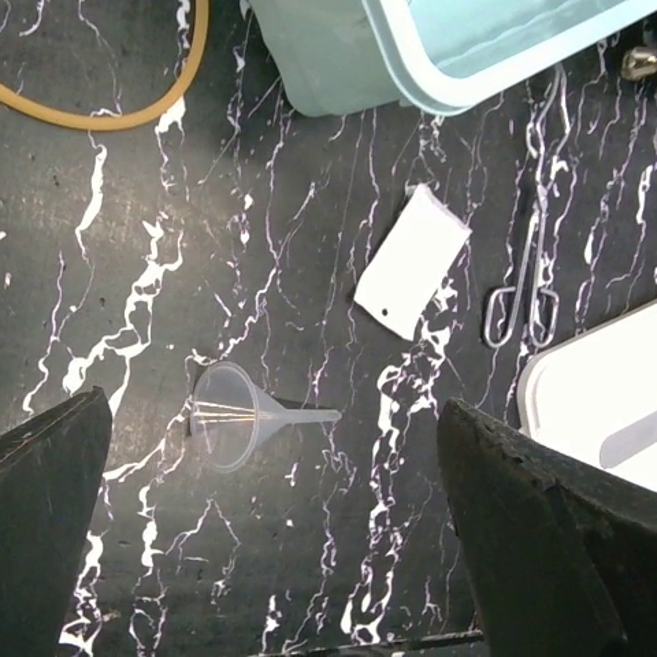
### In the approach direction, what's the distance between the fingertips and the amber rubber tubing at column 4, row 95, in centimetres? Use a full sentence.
Measured along the approach axis, the fingertips are short of the amber rubber tubing at column 4, row 95 by 20.6 centimetres.

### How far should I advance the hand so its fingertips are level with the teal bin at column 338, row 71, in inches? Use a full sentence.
The approach-axis offset between the TCP and the teal bin at column 338, row 71 is 8.1 inches.

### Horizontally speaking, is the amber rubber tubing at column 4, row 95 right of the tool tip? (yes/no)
no

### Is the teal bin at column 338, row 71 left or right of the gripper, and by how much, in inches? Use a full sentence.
The arm's lateral step to align the jaws with the teal bin at column 338, row 71 is 1.3 inches right.

